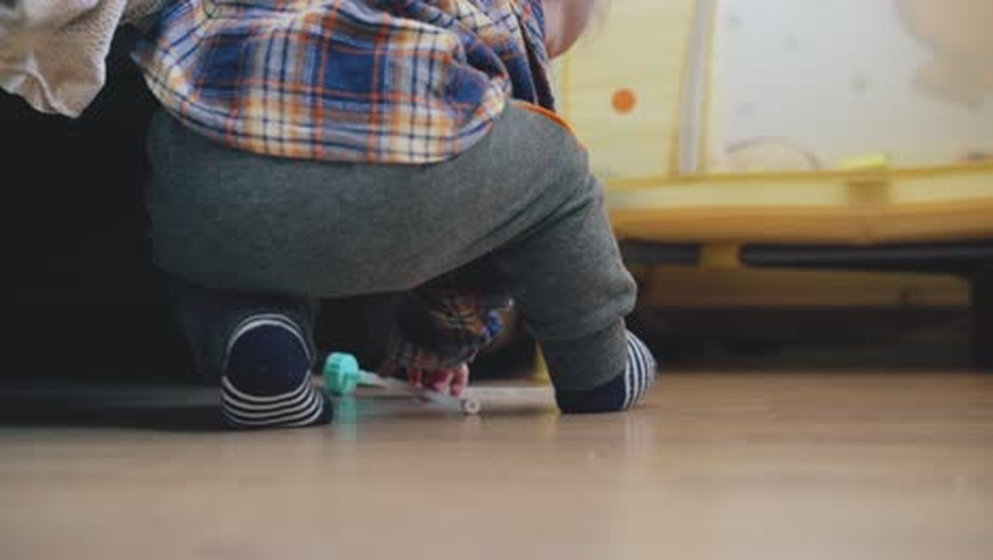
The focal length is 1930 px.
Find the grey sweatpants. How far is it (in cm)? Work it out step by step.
Location: (395, 238)
Edges: (149, 213), (620, 259)
Apparent size = sqrt((620 - 149)**2 + (259 - 213)**2) = 473 px
Actual size ~ 26.4 cm
Distance = focal length * actual size / apparent size = 1930 * 26.4 / 473 = 107.7 cm
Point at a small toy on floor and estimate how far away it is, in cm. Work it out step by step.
Location: (355, 378)
Edges: (325, 368), (480, 408)
Apparent size = sqrt((480 - 325)**2 + (408 - 368)**2) = 160 px
Actual size ~ 11.0 cm
Distance = focal length * actual size / apparent size = 1930 * 11.0 / 160 = 132.7 cm
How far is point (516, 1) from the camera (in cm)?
113.9
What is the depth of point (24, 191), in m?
1.316
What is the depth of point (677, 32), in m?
1.661
